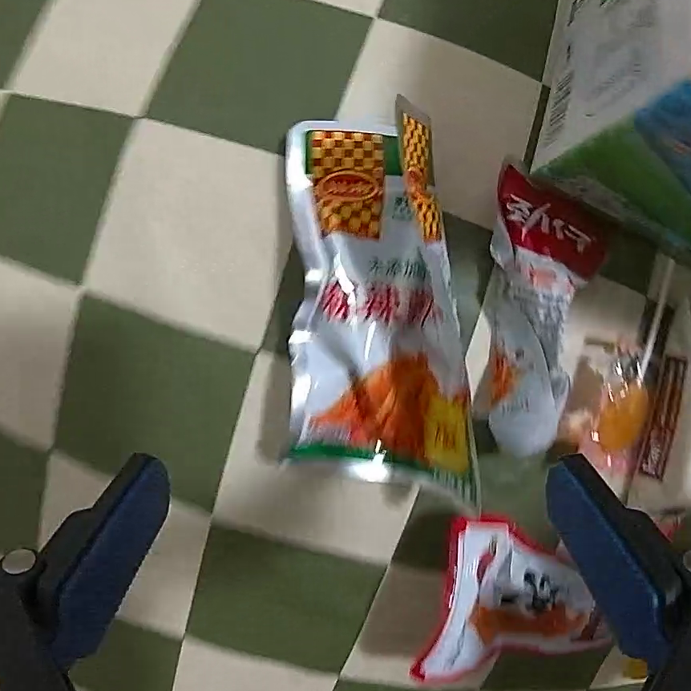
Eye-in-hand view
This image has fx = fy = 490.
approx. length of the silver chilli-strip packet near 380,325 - 0.131 m
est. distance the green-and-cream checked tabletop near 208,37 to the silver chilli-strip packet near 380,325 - 0.140 m
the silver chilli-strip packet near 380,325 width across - 0.060 m
